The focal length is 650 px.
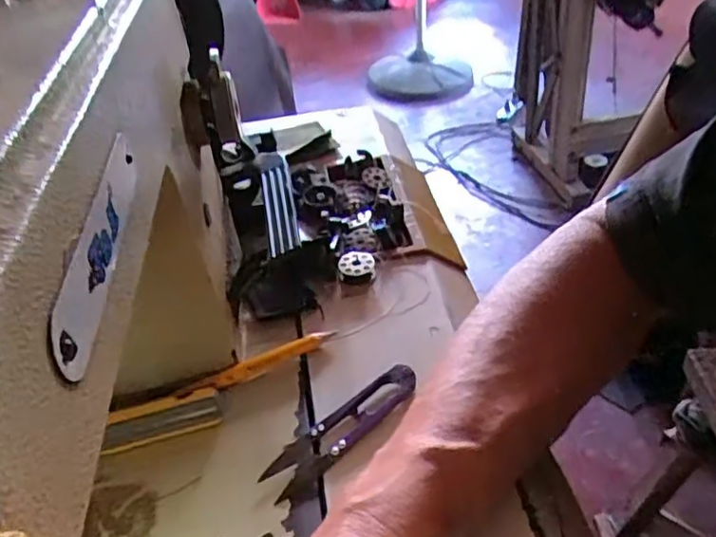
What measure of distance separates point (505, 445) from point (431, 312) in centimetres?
14.4

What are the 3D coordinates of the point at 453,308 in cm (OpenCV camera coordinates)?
(6.6, 2.8, 44.8)

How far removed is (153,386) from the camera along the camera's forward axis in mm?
369

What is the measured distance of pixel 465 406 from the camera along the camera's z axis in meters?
0.29

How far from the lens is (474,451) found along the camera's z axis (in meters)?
0.28

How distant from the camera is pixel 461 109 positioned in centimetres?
259.0

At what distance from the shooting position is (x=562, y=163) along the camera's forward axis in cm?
186.0

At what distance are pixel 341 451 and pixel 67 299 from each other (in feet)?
0.68

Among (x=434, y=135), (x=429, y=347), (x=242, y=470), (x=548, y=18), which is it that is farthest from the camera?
(x=434, y=135)

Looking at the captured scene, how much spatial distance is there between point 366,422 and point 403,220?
0.19 metres

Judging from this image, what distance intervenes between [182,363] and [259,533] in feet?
0.35

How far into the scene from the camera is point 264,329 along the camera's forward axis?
420 mm

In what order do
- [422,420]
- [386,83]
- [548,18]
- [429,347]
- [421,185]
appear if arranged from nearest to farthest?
[422,420]
[429,347]
[421,185]
[548,18]
[386,83]

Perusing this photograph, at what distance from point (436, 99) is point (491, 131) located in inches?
14.18

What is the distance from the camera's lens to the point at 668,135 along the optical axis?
1450 millimetres

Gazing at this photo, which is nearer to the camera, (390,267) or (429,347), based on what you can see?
(429,347)

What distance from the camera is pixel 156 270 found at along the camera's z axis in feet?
1.11

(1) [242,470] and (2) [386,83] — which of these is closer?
(1) [242,470]

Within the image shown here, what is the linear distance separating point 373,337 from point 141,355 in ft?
0.46

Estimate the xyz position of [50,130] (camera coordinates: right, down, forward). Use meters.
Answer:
(-0.084, -0.038, 0.177)

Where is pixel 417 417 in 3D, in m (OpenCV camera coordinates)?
(0.027, 0.069, 0.300)

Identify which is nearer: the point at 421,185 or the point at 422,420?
the point at 422,420

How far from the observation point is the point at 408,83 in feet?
8.88
